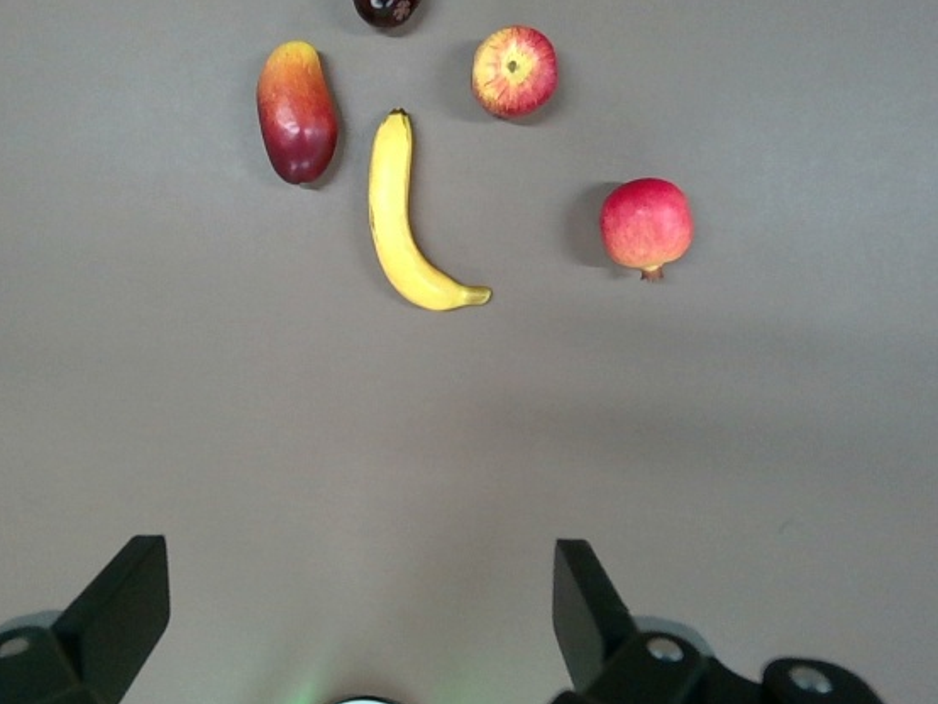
Query: How far are the pincers' tips from the banana seen at (417, 280)? Tell me briefly.
Result: 17.6 inches.
